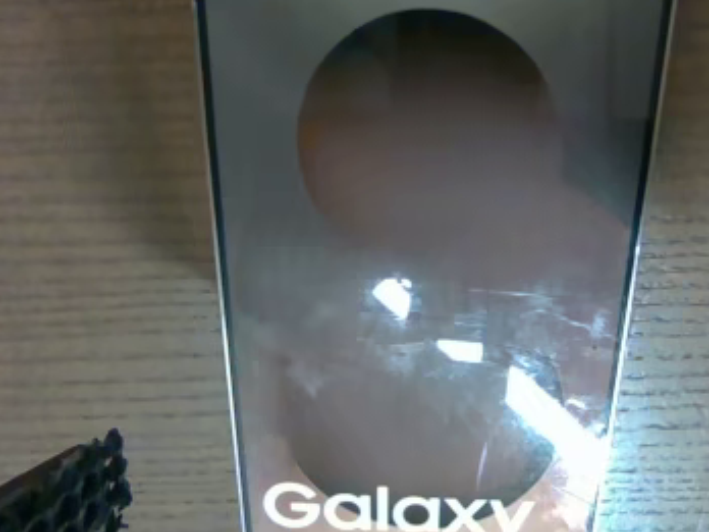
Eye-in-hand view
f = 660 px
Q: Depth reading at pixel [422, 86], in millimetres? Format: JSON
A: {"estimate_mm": 108}
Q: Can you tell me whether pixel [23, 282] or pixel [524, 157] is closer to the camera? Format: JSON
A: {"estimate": "pixel [524, 157]"}
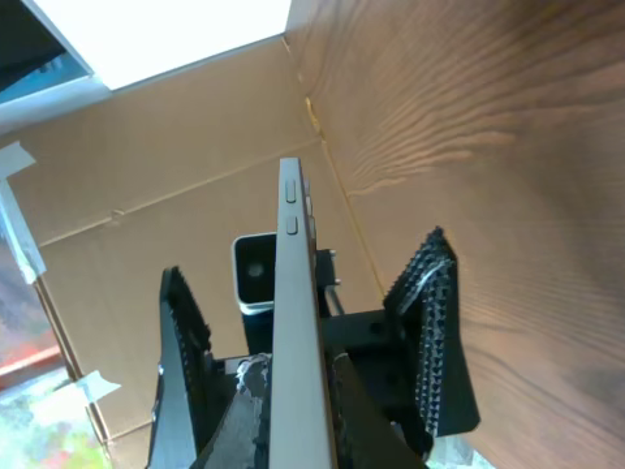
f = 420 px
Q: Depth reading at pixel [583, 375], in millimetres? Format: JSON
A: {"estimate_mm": 364}
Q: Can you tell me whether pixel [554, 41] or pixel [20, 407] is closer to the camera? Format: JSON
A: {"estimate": "pixel [554, 41]"}
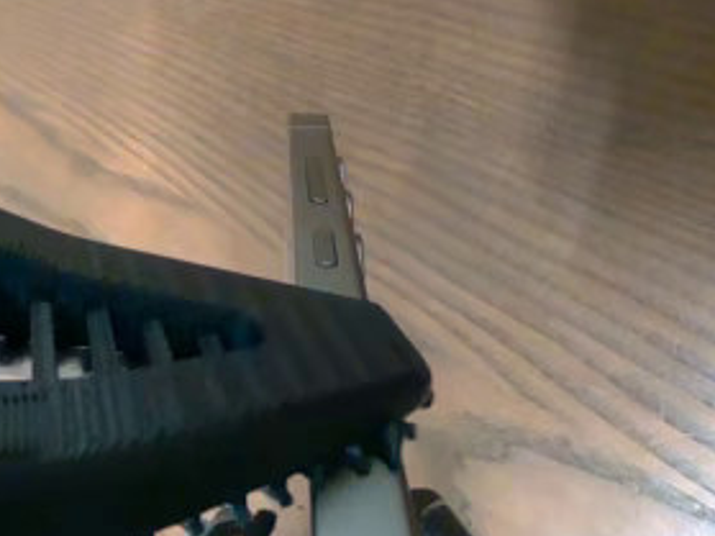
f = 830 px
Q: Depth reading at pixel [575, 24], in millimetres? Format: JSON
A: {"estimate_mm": 222}
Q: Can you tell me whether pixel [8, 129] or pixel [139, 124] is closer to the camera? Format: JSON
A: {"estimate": "pixel [139, 124]"}
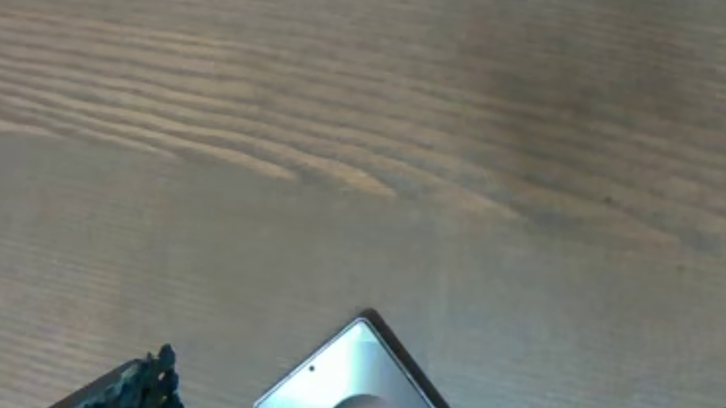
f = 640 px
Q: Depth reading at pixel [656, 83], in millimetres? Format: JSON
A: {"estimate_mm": 349}
